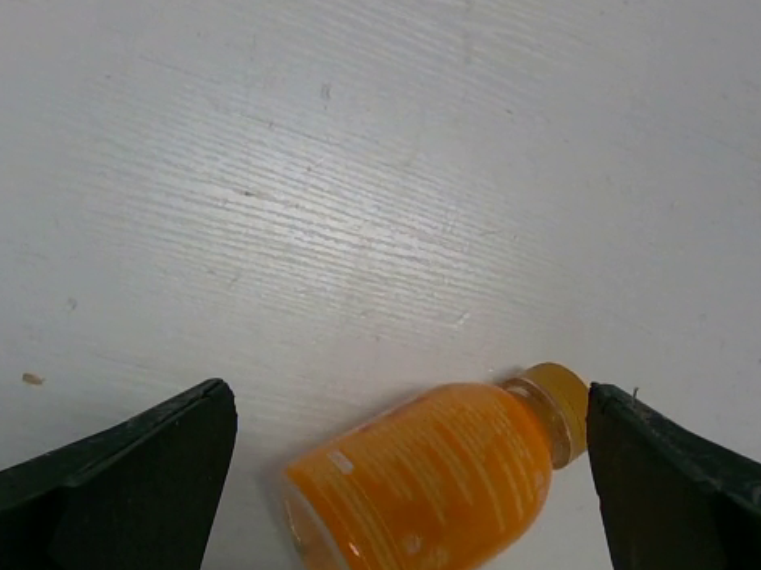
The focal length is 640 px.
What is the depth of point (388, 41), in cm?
26.0
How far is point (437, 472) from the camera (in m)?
0.211
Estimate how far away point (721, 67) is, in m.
0.306
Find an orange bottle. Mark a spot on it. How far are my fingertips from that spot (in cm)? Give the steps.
Where the fingertips would meet: pixel (407, 397), depth: about 14.9 cm
Orange bottle: pixel (407, 501), depth: about 20.3 cm
Forward = object depth - fingertip depth = 20.3 - 14.9 = 5.4 cm
Right of the fingertips: about -0.2 cm
Down from the fingertips: about 3.9 cm
Distance = sqrt(forward^2 + right^2 + down^2) = sqrt(5.4^2 + (-0.2)^2 + 3.9^2) = 6.7 cm
